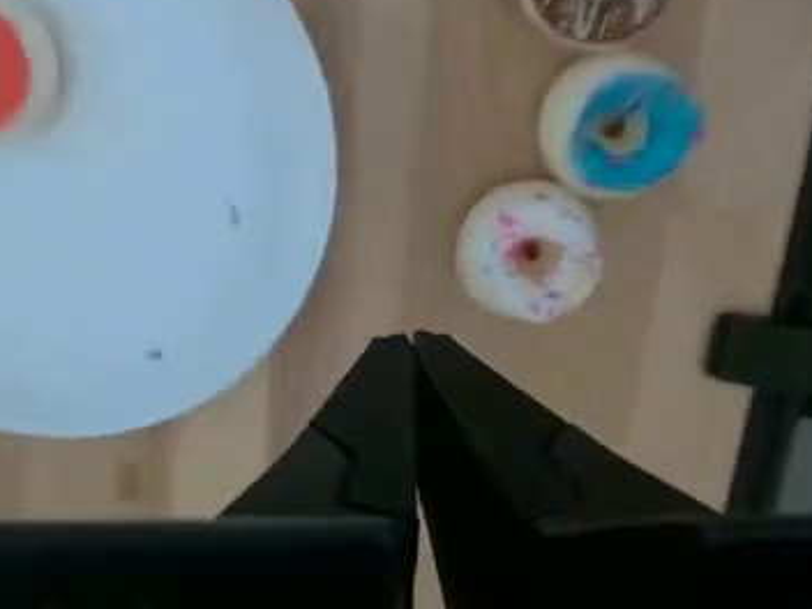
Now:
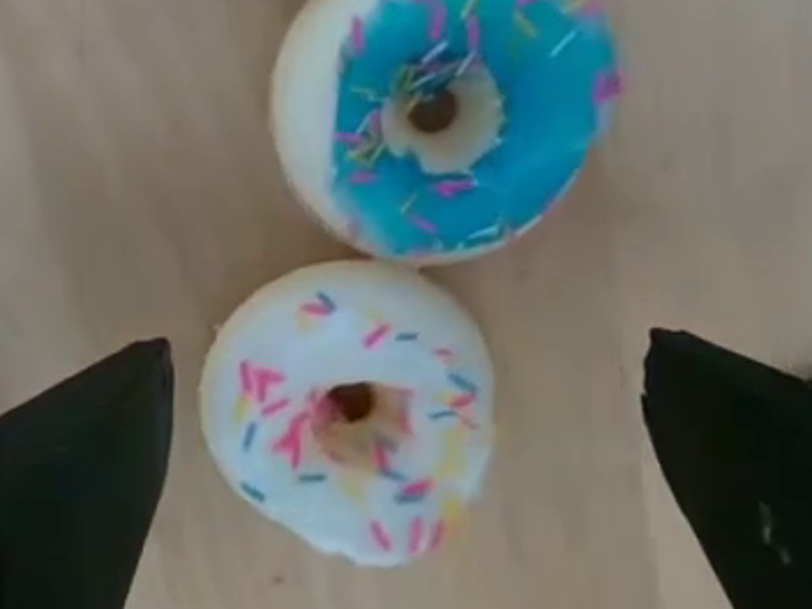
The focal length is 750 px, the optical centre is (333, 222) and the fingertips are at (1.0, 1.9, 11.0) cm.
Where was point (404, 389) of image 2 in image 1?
[564, 246]
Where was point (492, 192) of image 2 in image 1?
[634, 168]
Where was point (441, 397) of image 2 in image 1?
[583, 251]
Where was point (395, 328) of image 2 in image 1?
[573, 215]
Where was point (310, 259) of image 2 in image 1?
[533, 177]
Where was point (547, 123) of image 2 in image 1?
[666, 146]
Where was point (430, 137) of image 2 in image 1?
[611, 138]
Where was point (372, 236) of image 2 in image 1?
[576, 173]
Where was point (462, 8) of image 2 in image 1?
[647, 88]
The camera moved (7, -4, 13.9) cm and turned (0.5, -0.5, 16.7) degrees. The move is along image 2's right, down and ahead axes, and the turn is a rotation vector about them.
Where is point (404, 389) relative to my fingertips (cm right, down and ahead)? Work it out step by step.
In image 1: (564, 246)
Lens distortion: small
Corrected for the turn = (564, 246) rotated by (-0.5, 0.5, -16.7) degrees = (569, 184)
Disparity in y = 184 - 389 = -205 px
Pixels from centre = 184 - 222 = -38 px
Depth = (focal length * move down - pixels from centre * move ahead) / disparity = (750 * (-4) - (-38) * 13.9) / (-205) = (-3000 - (-528.2)) / (-205) = -2471.8 / (-205) = 12.1 cm
Right of the camera = (x - centre x) * depth / focal length = (404 - 333) * 12.1 / 750 = 1.1 cm
Down from the camera = (y - centre y) * depth / focal length = (389 - 222) * 12.1 / 750 = 2.7 cm
Offset = (right, down, depth) - fingertips = (1.1, 2.7, 12.1) - (1.0, 1.9, 11.0) = (0.1, 0.8, 1.1) cm
Would closing now pinch that exact spot? maybe
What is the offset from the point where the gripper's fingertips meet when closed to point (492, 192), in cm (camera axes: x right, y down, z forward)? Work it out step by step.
In image 1: (634, 168)
Lens distortion: small
Corrected for the turn = (634, 168) rotated by (-0.5, 0.5, -16.7) degrees = (614, 89)
Disparity in x = 614 - 492 = 122 px
Pixels from centre = 614 - 333 = 281 px
Depth = (focal length * move right - pixels from centre * move ahead) / disparity = (750 * 7 - 281 * 13.9) / 122 = (5250 - 3905.9) / 122 = 1344.1 / 122 = 11.0 cm
Right of the camera = (x - centre x) * depth / focal length = (492 - 333) * 11.0 / 750 = 2.3 cm
Down from the camera = (y - centre y) * depth / focal length = (192 - 222) * 11.0 / 750 = -0.4 cm
Offset = (right, down, depth) - fingertips = (2.3, -0.4, 11.0) - (1.0, 1.9, 11.0) = (1.3, -2.3, 0.0) cm
Would closing now pinch that exact spot? no
